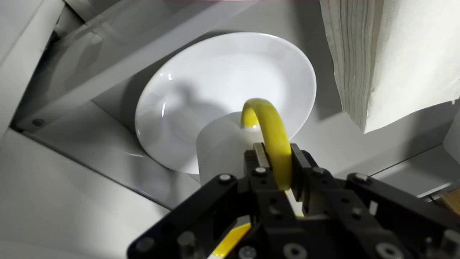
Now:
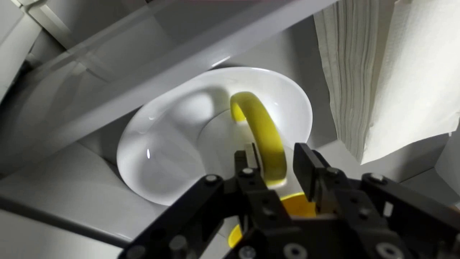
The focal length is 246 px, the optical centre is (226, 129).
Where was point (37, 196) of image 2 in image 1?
[70, 146]
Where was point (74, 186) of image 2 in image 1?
[99, 144]
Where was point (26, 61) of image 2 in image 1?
[54, 31]
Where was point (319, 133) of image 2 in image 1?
[323, 105]
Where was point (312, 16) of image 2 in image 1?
out of view
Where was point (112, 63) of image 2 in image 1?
[131, 25]
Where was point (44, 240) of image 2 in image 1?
[80, 177]
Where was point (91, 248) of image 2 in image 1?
[118, 191]
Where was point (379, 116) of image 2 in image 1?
[380, 80]
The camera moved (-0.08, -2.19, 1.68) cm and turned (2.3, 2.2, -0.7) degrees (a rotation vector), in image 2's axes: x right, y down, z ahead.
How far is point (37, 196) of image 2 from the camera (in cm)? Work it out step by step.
In image 1: (70, 146)
Lens distortion: small
Without the rotation = (70, 146) rotated by (-2.3, -2.2, 0.7) degrees = (56, 154)
Parallax in y = 154 - 196 = -42 px
Pixels from centre = 154 - 129 = 25 px
Depth = (focal length * move down - pixels from centre * move ahead) / parallax = (246 * (-2.19) - 25 * 1.68) / (-42) = (-538.74 - 42) / (-42) = -580.74 / (-42) = 13.8 cm
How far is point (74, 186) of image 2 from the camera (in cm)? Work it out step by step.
In image 1: (99, 144)
Lens distortion: small
Without the rotation = (99, 144) rotated by (-2.3, -2.2, 0.7) degrees = (86, 153)
Parallax in y = 153 - 186 = -33 px
Pixels from centre = 153 - 129 = 24 px
Depth = (focal length * move down - pixels from centre * move ahead) / parallax = (246 * (-2.19) - 24 * 1.68) / (-33) = (-538.74 - 40.32) / (-33) = -579.06 / (-33) = 17.5 cm
